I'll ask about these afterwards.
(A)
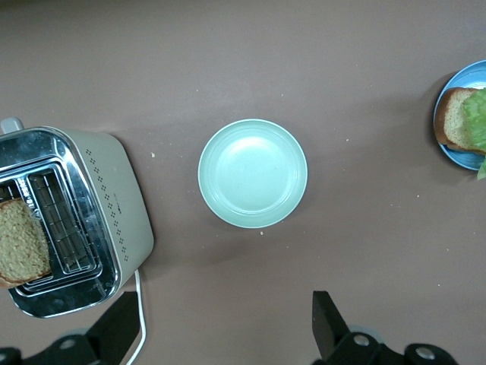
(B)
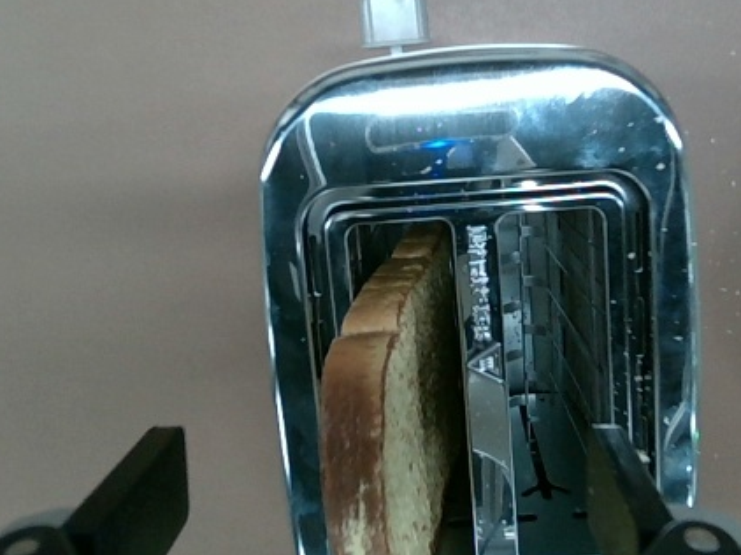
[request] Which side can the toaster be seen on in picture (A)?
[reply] left
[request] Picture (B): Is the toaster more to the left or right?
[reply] right
